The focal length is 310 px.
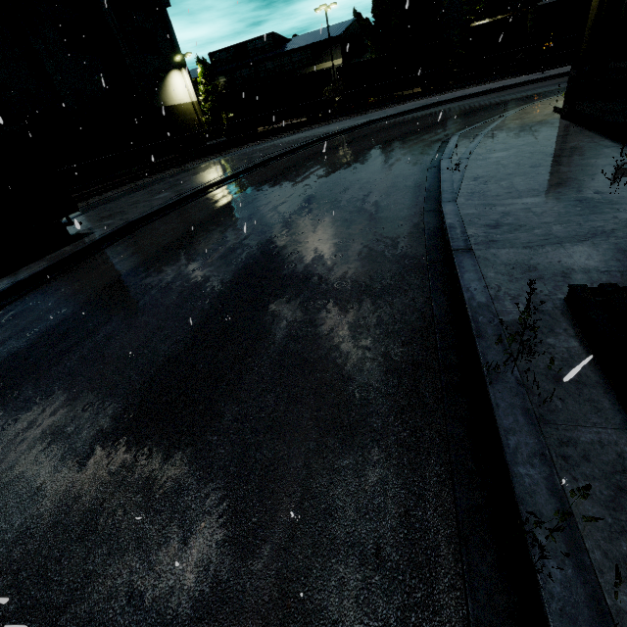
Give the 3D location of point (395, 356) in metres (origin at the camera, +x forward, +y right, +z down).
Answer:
(4.10, 1.07, 0.56)

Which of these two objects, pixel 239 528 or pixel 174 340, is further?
pixel 174 340

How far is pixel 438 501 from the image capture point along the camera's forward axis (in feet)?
8.70

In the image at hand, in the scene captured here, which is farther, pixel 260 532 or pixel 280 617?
pixel 260 532

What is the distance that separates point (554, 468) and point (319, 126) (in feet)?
111

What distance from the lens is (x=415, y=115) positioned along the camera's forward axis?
78.4 feet

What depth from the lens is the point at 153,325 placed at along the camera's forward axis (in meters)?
5.98

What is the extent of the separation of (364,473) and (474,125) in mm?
16479

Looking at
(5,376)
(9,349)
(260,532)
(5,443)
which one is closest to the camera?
(260,532)

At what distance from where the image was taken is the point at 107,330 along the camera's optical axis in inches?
243

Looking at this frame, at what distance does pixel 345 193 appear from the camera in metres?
10.6

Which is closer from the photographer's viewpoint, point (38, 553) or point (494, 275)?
point (38, 553)

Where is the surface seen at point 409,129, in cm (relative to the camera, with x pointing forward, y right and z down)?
(1872, 576, -1097)

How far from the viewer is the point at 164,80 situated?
132 feet

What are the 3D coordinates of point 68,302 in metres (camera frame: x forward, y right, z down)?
(7.73, -6.05, -0.28)

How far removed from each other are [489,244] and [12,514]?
24.2 feet

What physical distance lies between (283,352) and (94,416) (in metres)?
2.71

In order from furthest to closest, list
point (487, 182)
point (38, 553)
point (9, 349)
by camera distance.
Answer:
point (487, 182) > point (9, 349) > point (38, 553)

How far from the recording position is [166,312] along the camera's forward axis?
6316 millimetres

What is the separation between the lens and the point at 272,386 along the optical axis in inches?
161

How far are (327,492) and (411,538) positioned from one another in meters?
0.78

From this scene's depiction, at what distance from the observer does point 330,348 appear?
4469 mm

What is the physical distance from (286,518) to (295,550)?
0.26 m
